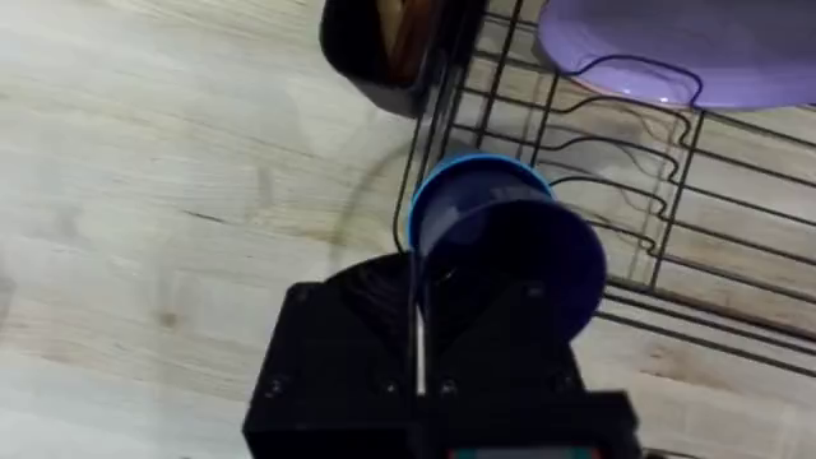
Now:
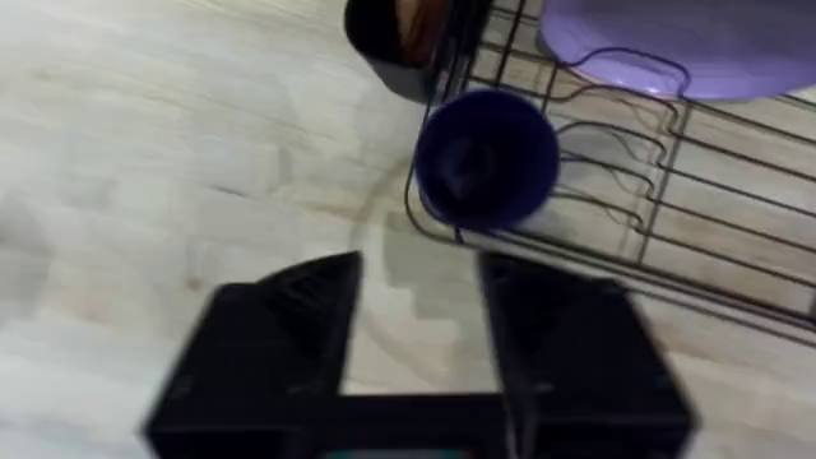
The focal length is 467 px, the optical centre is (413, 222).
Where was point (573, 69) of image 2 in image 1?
[575, 78]
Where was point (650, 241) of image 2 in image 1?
[663, 264]
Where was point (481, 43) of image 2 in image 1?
[474, 51]
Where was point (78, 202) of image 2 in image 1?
[40, 231]
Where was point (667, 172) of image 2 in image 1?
[680, 189]
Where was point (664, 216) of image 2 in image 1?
[677, 236]
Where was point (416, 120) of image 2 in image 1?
[406, 136]
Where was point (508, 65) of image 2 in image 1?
[504, 75]
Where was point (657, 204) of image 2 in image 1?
[670, 224]
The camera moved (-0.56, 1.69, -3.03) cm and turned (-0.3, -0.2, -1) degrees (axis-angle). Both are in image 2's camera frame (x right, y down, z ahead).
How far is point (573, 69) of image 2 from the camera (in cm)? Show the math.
Same point in image 1: (575, 78)
Lens distortion: small
With the camera's turn undone = (575, 78) rotated by (0.3, 0.2, 1) degrees = (580, 78)
Disparity in y = 78 - 69 = 9 px, too small to triangulate
Estimated depth ≈ 36.4 cm
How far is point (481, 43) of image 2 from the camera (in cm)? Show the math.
Same point in image 1: (474, 51)
Lens distortion: small
With the camera's turn undone = (474, 51) rotated by (0.3, 0.2, 1) degrees = (479, 49)
Disparity in y = 49 - 43 = 6 px, too small to triangulate
Estimated depth ≈ 36.6 cm
